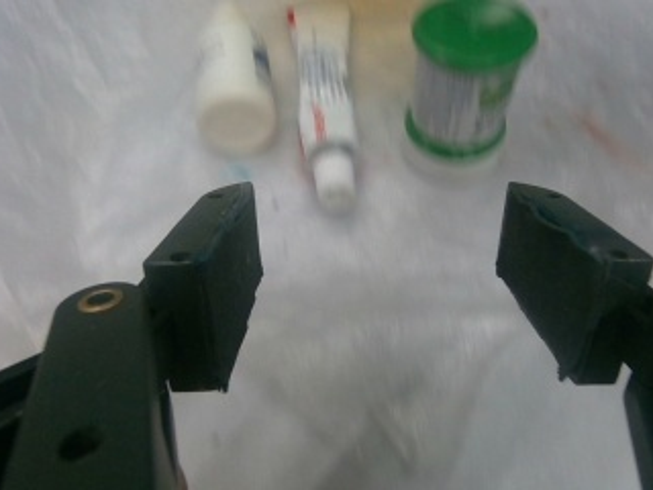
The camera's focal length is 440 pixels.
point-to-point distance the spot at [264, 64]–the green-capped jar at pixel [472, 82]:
9.1 centimeters.
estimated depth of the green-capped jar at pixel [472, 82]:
13.8 centimeters.
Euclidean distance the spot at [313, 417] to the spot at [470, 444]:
4.6 centimeters.
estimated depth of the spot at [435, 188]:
17.0 centimeters.
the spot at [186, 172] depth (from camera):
18.1 centimeters.
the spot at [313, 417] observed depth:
13.1 centimeters.
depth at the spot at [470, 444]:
12.4 centimeters.
